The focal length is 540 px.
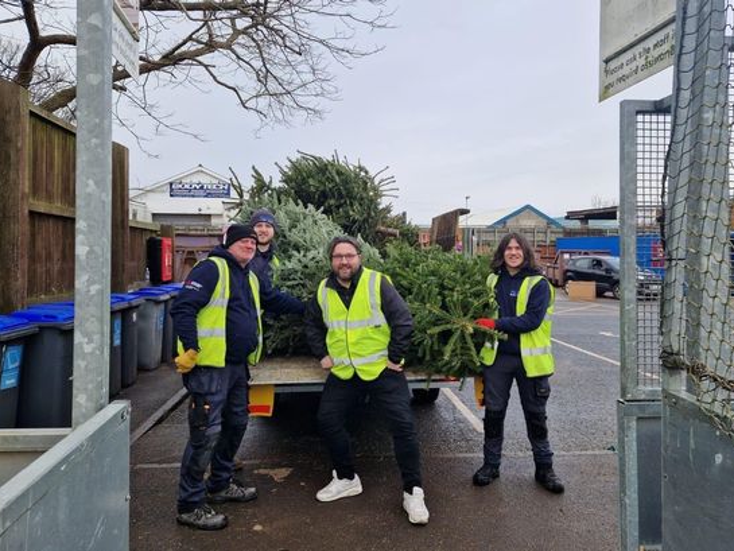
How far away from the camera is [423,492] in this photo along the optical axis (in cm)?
387

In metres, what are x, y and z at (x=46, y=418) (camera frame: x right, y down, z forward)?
(-2.85, 1.27, 4.80)

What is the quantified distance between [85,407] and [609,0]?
264cm

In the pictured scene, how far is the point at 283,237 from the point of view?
5.53 m

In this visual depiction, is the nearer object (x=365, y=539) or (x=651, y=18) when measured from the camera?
(x=651, y=18)

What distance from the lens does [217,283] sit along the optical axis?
351 centimetres

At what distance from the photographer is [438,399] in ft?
22.4

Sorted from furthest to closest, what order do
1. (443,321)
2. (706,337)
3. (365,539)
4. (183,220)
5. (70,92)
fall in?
(183,220)
(70,92)
(443,321)
(365,539)
(706,337)

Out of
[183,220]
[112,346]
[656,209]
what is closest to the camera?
[656,209]

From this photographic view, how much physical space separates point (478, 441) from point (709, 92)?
404cm

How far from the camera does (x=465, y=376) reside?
13.3 ft

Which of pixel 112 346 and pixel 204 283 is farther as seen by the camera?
pixel 112 346

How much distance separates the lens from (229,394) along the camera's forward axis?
3774 mm

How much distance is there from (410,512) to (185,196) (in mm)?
38964

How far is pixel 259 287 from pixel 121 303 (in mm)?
3315

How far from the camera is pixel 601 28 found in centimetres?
242

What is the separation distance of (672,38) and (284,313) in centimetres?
326

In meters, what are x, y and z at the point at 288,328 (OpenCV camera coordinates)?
(-0.67, 0.45, 4.61)

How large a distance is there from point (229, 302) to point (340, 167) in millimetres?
3997

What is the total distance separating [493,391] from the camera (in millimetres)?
4030

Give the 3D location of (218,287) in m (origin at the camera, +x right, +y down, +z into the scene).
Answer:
(-0.97, 0.08, 3.52)

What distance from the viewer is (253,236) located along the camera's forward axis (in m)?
3.74

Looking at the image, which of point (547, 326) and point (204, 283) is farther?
point (547, 326)
